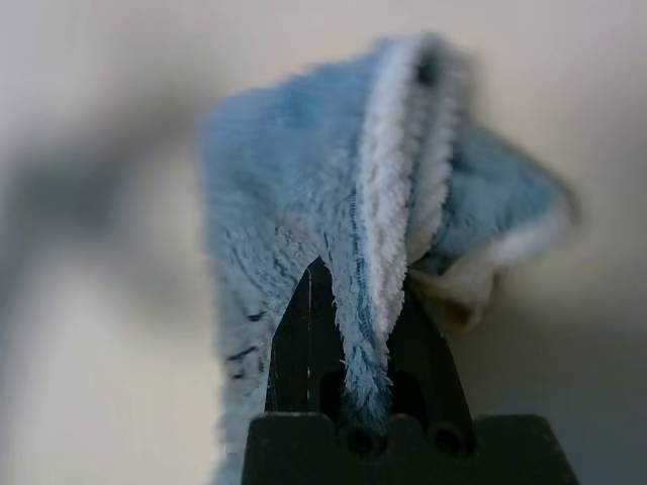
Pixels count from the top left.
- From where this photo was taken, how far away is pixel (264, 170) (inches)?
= 5.1
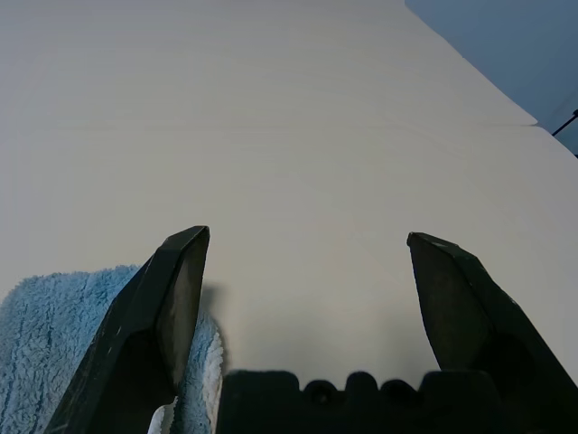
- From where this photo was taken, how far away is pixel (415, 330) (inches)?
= 7.4
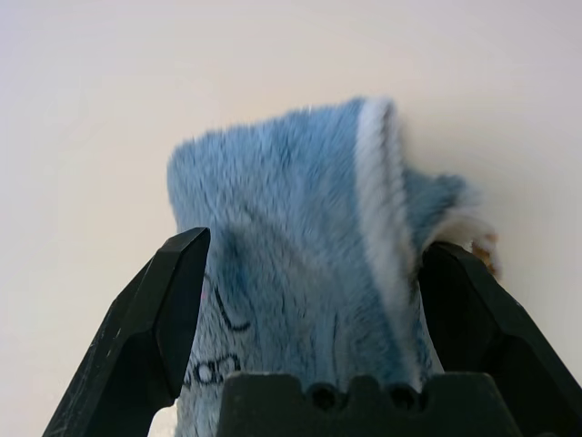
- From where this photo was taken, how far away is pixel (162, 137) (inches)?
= 7.8
